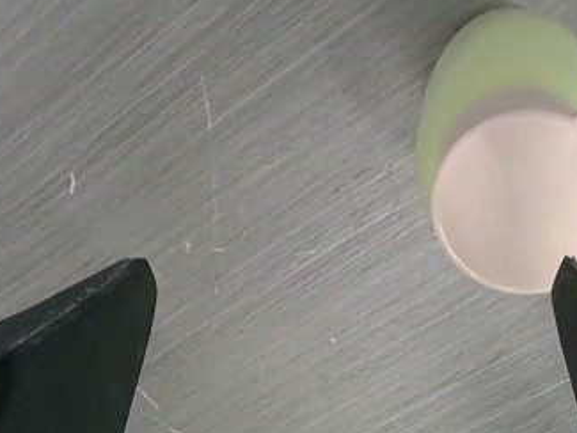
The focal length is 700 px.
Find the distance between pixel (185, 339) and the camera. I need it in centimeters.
It's 41.3 centimeters away.
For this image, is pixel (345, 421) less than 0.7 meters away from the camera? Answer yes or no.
yes
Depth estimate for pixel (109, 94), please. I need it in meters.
0.376 meters or so.
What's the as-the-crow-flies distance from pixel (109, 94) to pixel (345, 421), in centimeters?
They're about 22.5 centimeters apart.
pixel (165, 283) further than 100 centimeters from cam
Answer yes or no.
no
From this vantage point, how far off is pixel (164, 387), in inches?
Its depth is about 16.8 inches.
